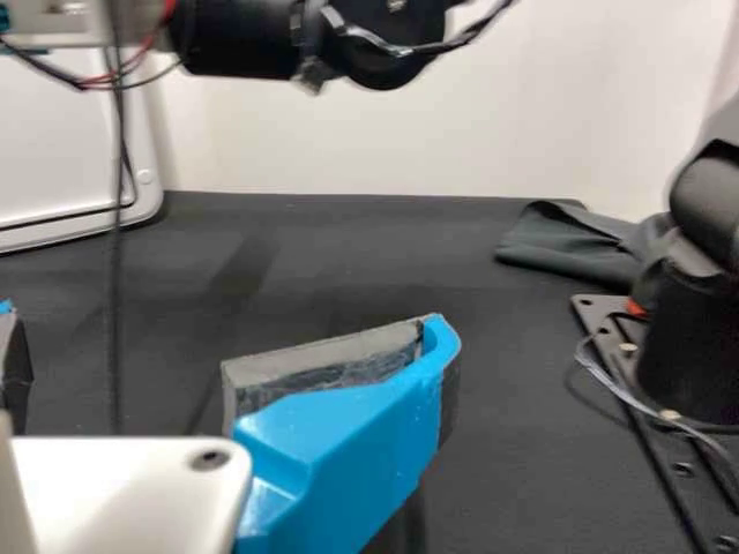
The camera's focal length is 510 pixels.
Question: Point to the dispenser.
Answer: Can't see any dispenser.

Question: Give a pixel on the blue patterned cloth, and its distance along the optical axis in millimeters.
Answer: No blue patterned cloth in view.

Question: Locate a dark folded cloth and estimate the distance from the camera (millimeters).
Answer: (566, 238), 601 mm

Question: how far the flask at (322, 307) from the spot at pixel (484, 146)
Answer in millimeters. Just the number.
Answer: Not found.

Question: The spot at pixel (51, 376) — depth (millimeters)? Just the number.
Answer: 375

